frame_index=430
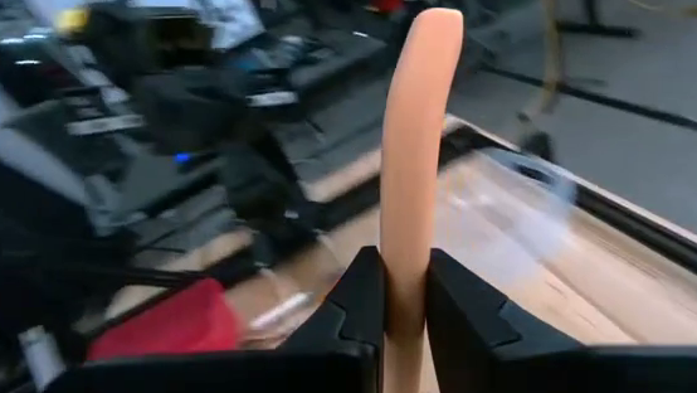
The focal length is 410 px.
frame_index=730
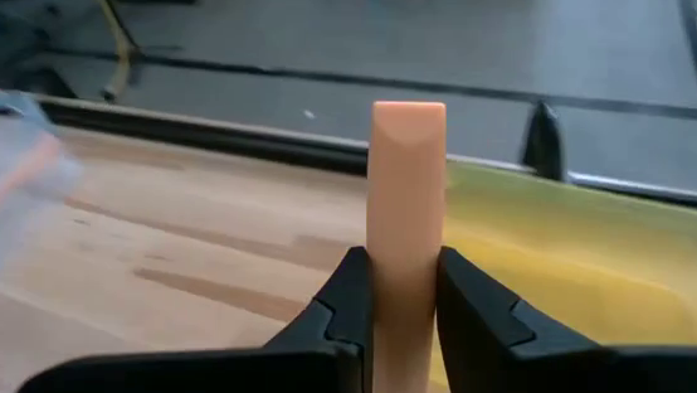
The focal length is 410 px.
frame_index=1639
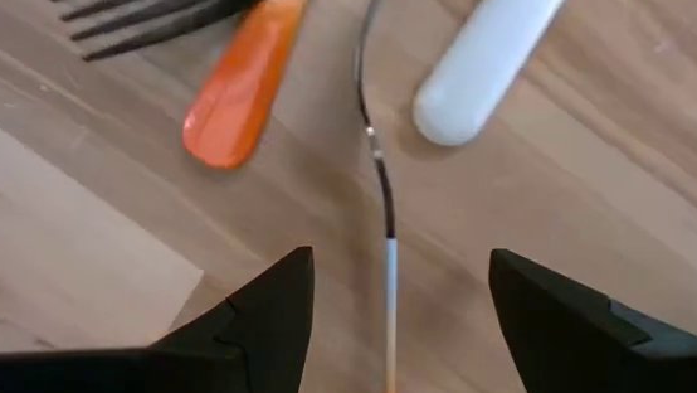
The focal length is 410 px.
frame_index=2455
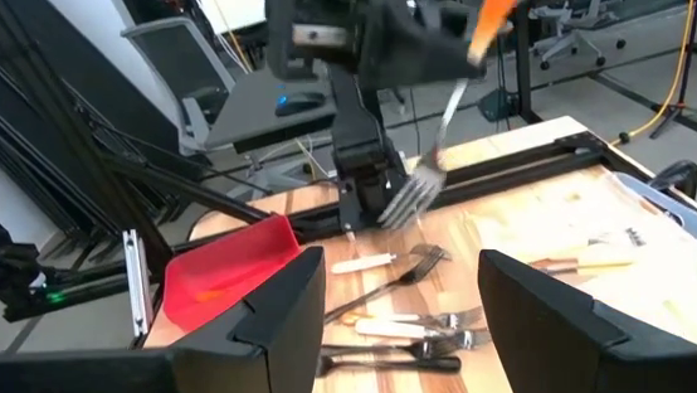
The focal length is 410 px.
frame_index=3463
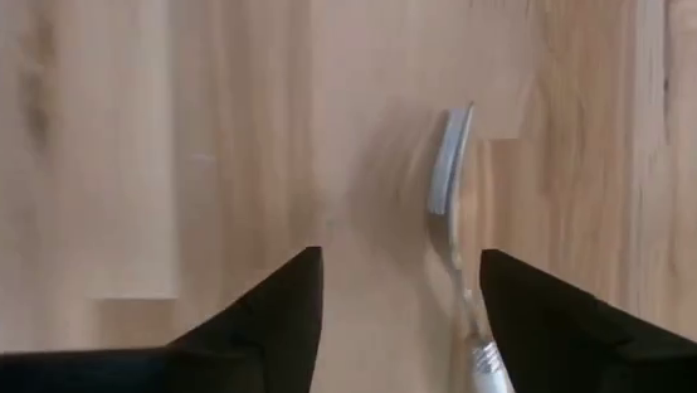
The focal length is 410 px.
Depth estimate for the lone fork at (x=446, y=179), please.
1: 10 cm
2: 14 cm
2
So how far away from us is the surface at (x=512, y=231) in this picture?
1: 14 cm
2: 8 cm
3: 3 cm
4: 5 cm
1
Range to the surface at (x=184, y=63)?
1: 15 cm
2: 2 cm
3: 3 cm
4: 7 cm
1
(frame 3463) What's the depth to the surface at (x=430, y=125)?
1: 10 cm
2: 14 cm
2
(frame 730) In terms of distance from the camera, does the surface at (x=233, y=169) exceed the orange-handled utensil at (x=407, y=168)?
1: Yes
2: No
1
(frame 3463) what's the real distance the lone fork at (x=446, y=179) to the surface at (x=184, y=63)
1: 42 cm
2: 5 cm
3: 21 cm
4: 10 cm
4
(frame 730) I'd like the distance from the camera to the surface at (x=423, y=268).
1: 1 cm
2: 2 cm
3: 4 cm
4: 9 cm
4
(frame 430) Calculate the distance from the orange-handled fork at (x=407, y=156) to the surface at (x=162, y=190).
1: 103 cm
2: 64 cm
1
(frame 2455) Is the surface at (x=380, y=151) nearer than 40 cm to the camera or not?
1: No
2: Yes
1
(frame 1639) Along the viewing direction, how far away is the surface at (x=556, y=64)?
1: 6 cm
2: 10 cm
2
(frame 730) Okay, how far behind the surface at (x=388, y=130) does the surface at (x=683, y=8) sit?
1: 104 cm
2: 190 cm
2
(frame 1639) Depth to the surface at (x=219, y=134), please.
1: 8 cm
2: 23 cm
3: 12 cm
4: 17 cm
3
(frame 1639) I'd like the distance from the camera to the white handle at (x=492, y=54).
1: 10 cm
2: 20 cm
1
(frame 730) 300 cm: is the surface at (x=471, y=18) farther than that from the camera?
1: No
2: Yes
1
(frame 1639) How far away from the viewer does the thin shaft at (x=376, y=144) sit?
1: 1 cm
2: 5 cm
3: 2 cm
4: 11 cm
4
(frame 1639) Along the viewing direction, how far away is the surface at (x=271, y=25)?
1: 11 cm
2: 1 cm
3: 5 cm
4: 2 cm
1
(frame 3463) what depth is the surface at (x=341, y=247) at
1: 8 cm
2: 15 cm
2
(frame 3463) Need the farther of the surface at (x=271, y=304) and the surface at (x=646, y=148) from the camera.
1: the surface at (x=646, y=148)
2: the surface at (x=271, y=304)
1
